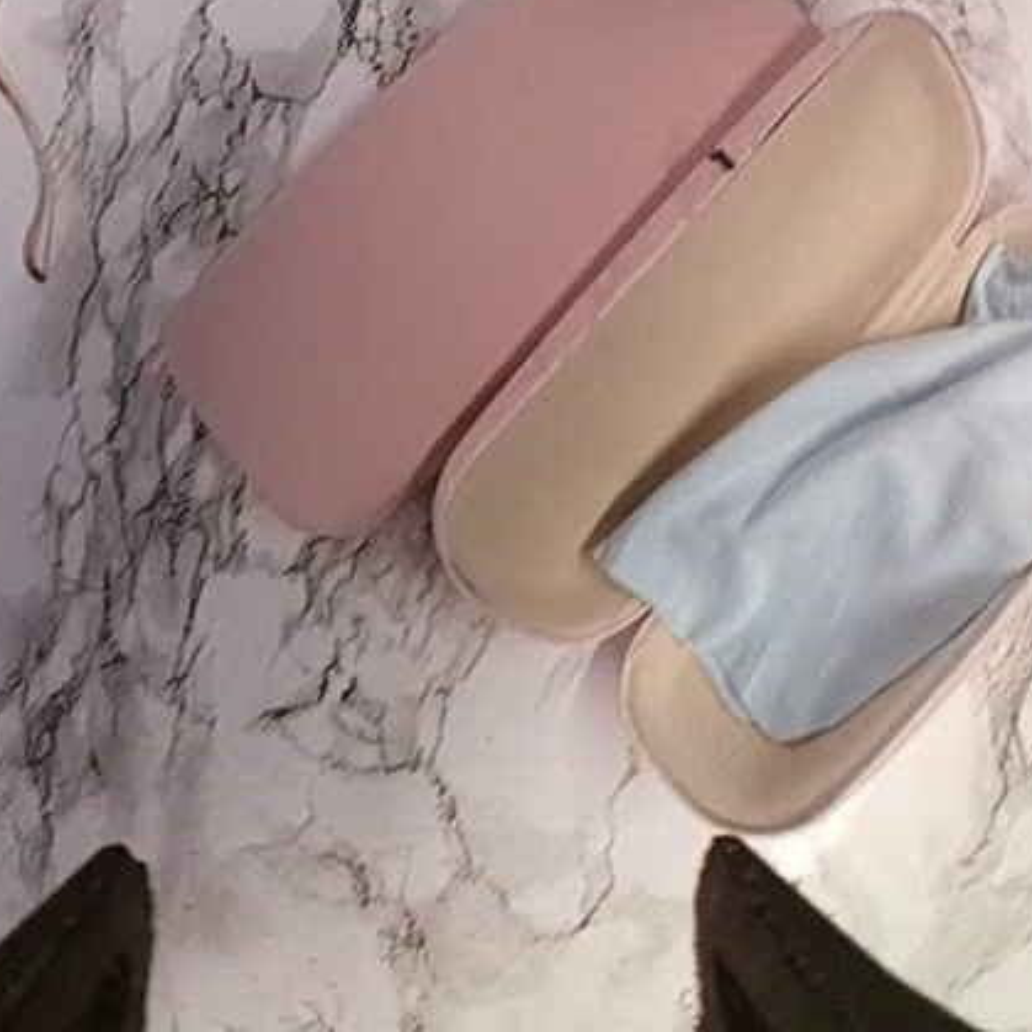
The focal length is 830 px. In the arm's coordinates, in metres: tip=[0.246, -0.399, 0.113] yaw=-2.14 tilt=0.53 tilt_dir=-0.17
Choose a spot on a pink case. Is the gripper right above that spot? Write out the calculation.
Pink case: pixel (350, 336)
Going straight down, the gripper lands at: (517, 701)
Error right in the image ~ -0.030 m
Error up in the image ~ 0.083 m
Image right, in the arm's axes = (cos(yaw), sin(yaw)) = (cos(-2.14), sin(-2.14)) = (-0.539, -0.842)
Image up, in the arm's axes = (-sin(yaw), cos(yaw)) = (0.842, -0.539)
Move = error right * image right + error up * image up = -0.030 * (-0.539, -0.842) + 0.083 * (0.842, -0.539) = (0.086, -0.019) m
Goal = tip + move = (0.246, -0.399) + (0.086, -0.019) = (0.332, -0.418) m
Distance to move = sqrt(0.086**2 + (-0.019)**2) = 0.088 m
Lined up (within 0.02 m)? 0.088 >= 0.02, so no
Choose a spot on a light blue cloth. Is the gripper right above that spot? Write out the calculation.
Light blue cloth: pixel (843, 533)
Going straight down, the gripper lands at: (517, 701)
Error right in the image ~ 0.072 m
Error up in the image ~ 0.040 m
Image right, in the arm's axes = (cos(yaw), sin(yaw)) = (cos(-2.14), sin(-2.14)) = (-0.539, -0.842)
Image up, in the arm's axes = (-sin(yaw), cos(yaw)) = (0.842, -0.539)
Move = error right * image right + error up * image up = 0.072 * (-0.539, -0.842) + 0.040 * (0.842, -0.539) = (-0.005, -0.082) m
Goal = tip + move = (0.246, -0.399) + (-0.005, -0.082) = (0.241, -0.481) m
Distance to move = sqrt((-0.005)**2 + (-0.082)**2) = 0.082 m
Lined up (within 0.02 m)? 0.082 >= 0.02, so no
